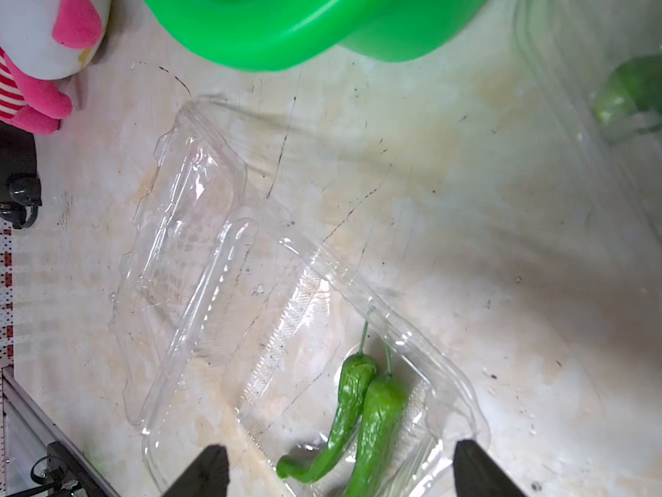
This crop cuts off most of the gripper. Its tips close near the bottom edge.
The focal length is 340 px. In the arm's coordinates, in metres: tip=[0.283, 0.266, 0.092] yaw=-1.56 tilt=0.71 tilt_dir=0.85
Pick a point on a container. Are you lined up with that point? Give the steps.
Container: pixel (248, 25)
Spot straight below the gripper: (430, 390)
Error right in the picture ≈ -0.016 m
Error up in the picture ≈ 0.111 m
Picture right, in the arm's axes = (cos(yaw), sin(yaw)) = (cos(-1.56), sin(-1.56)) = (0.011, -1.000)
Picture up, in the arm's axes = (-sin(yaw), cos(yaw)) = (1.000, 0.011)
Move = error right × picture right + error up × picture up = -0.016 × (0.011, -1.000) + 0.111 × (1.000, 0.011) = (0.111, 0.017) m
New position = tip + move = (0.283, 0.266) + (0.111, 0.017) = (0.394, 0.283) m
Distance to move = √(0.111² + 0.017²) = 0.112 m
Lined up (within 0.02 m)? 0.112 ≥ 0.02, so no
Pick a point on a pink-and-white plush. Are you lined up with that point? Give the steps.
Pink-and-white plush: pixel (23, 34)
Spot straight below the gripper: (430, 390)
Error right in the picture ≈ -0.290 m
Error up in the picture ≈ 0.221 m
Picture right, in the arm's axes = (cos(yaw), sin(yaw)) = (cos(-1.56), sin(-1.56)) = (0.011, -1.000)
Picture up, in the arm's axes = (-sin(yaw), cos(yaw)) = (1.000, 0.011)
Move = error right × picture right + error up × picture up = -0.290 × (0.011, -1.000) + 0.221 × (1.000, 0.011) = (0.218, 0.292) m
New position = tip + move = (0.283, 0.266) + (0.218, 0.292) = (0.501, 0.558) m
Distance to move = √(0.218² + 0.292²) = 0.364 m
Lined up (within 0.02 m)? 0.364 ≥ 0.02, so no
